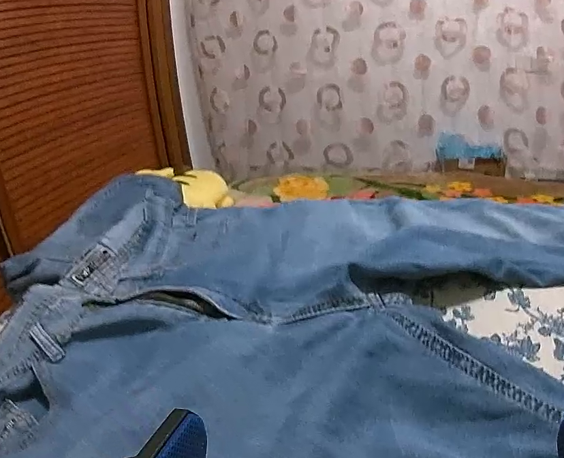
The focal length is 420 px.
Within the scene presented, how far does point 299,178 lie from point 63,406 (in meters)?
1.399

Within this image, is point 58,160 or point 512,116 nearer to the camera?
point 58,160

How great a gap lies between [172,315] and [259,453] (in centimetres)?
17.0

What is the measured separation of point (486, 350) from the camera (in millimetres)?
254

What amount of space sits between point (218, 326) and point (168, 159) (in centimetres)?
126.0

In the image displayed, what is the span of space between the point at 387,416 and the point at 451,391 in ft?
0.144

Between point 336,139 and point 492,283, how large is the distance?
6.337ft

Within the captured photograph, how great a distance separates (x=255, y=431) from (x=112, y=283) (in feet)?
0.832

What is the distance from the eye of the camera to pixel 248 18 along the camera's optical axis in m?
2.116

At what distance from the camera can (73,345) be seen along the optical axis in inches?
13.51

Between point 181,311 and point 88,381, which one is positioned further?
point 181,311

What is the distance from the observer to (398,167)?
2.156 metres

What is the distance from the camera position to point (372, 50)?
199.2cm

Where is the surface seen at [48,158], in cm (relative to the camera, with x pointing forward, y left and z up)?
(99.8, 61.9, 19.9)

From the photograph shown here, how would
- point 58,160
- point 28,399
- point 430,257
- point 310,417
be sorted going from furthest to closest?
point 58,160, point 430,257, point 28,399, point 310,417

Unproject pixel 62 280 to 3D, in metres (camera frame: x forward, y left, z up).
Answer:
(0.412, 0.235, -0.044)

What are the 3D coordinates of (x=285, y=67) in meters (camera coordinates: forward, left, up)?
(2.160, 0.014, 0.841)

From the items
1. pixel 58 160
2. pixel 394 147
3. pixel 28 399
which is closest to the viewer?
pixel 28 399

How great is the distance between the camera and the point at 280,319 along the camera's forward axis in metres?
0.334

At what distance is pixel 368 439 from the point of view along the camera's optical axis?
0.213 m

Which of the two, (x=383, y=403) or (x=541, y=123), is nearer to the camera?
(x=383, y=403)

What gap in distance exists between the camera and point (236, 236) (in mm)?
521

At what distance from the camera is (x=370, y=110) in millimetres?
2103
